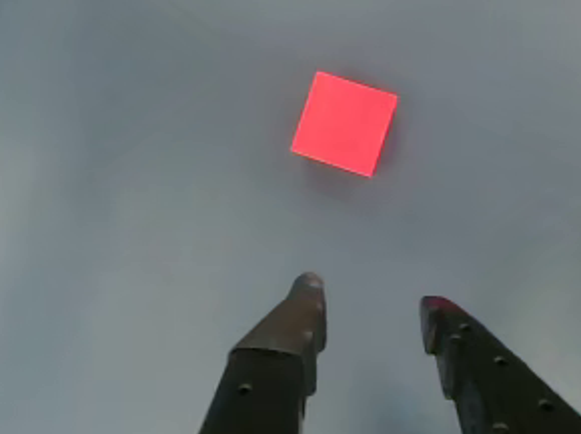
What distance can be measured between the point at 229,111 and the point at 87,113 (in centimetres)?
6.3

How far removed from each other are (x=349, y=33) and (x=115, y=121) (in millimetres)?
110

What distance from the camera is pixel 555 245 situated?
0.659ft

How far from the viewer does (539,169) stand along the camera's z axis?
0.199 meters

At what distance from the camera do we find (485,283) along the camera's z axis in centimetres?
20.6

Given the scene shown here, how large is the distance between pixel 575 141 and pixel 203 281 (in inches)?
6.67

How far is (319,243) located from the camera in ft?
0.701

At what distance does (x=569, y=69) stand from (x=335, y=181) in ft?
0.363

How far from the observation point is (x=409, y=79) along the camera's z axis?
0.665 feet

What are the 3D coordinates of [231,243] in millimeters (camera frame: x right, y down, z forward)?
(-25, 11, 219)

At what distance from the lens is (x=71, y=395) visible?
0.233 metres

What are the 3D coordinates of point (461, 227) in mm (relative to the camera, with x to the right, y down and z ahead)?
(73, 4, 205)

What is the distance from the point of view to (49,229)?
0.229 m

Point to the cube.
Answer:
(343, 121)

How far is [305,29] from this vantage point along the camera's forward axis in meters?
0.207
